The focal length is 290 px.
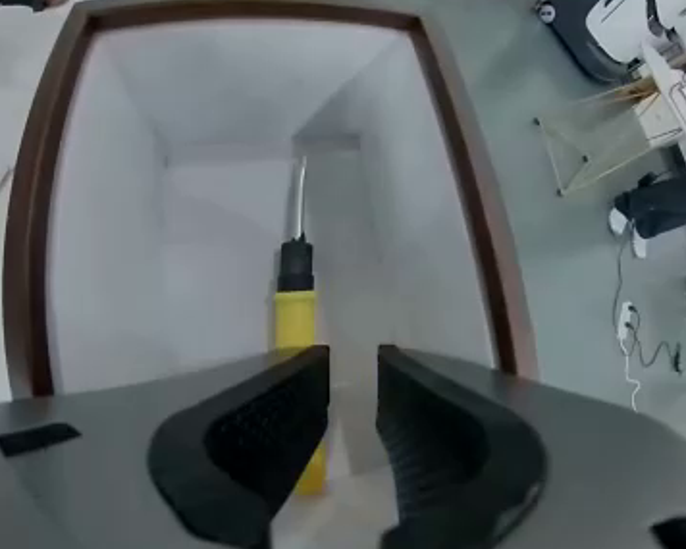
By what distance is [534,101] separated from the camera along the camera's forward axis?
1188 millimetres

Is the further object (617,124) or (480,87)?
(617,124)

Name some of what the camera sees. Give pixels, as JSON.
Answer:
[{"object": "screwdriver", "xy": [297, 322]}, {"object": "container", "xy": [33, 191]}]

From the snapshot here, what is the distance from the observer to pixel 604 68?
1.202 m

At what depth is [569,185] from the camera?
117.9 centimetres

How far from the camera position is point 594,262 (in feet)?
3.882

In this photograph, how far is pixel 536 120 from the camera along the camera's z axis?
3.844 feet

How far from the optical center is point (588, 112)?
4.284ft

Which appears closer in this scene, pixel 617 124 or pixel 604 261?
pixel 604 261

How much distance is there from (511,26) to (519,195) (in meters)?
1.252

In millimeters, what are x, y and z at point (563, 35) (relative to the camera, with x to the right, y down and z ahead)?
(1536, -1541, 1235)

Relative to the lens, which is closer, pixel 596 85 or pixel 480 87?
pixel 480 87

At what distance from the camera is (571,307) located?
1.130 metres

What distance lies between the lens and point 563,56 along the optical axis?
132.0cm

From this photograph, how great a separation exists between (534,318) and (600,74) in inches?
71.14

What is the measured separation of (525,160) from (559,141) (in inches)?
14.10

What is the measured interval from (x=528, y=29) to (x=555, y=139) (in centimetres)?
91.7

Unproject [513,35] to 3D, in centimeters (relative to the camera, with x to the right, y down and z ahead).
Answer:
(106.6, -141.2, 122.3)
